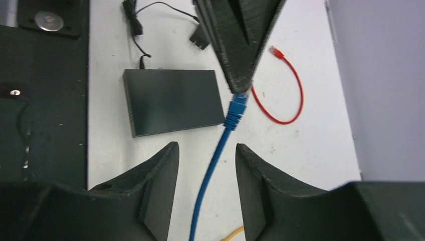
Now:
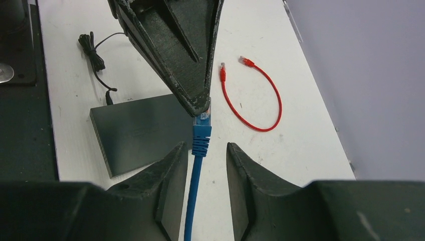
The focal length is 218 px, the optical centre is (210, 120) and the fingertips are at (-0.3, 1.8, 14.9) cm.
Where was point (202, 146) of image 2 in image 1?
[233, 121]
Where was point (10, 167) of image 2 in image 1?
[49, 109]
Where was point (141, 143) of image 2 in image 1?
[168, 110]
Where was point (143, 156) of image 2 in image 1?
[166, 123]
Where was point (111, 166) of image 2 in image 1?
[136, 126]
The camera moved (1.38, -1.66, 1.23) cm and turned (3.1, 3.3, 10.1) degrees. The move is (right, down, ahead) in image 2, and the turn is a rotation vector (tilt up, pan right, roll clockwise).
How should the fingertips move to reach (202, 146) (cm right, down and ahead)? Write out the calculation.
Same point in image 1: (233, 121)
Lens distortion: small
Corrected for the turn = (233, 121) rotated by (-3.1, -3.3, -10.1) degrees = (221, 130)
Disparity in x = 221 - 202 = 19 px
Pixels from centre = 221 - 210 = 11 px
Depth = (focal length · move right - pixels from centre · move ahead) / disparity = (218 · 1.38 - 11 · 1.23) / 19 = (300.84 - 13.53) / 19 = 287.31 / 19 = 15.1 cm
Right of the camera = (x - centre x) · depth / focal length = (202 - 210) · 15.1 / 218 = -0.6 cm
Down from the camera = (y - centre y) · depth / focal length = (146 - 120) · 15.1 / 218 = 1.8 cm
From the fingertips = (right, down, depth) - fingertips = (-0.6, 1.8, 15.1) - (-0.3, 1.8, 14.9) = (-0.3, 0.0, 0.2) cm
Between the fingers? yes
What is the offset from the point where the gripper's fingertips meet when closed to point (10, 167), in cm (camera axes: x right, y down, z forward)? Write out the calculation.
Same point in image 1: (49, 109)
Lens distortion: small
Corrected for the turn = (49, 109) rotated by (-3.1, -3.3, -10.1) degrees = (30, 151)
Disparity in x = 30 - 10 = 20 px
Pixels from centre = 30 - 210 = -180 px
Depth = (focal length · move right - pixels from centre · move ahead) / disparity = (218 · 1.38 - (-180) · 1.23) / 20 = (300.84 - (-221.4)) / 20 = 522.24 / 20 = 26.1 cm
Right of the camera ≈ -24.3 cm
Down from the camera ≈ 5.8 cm
From the fingertips = (right, down, depth) - fingertips = (-24.3, 5.8, 26.1) - (-0.3, 1.8, 14.9) = (-24.0, 4.0, 11.2) cm
Between the fingers? no
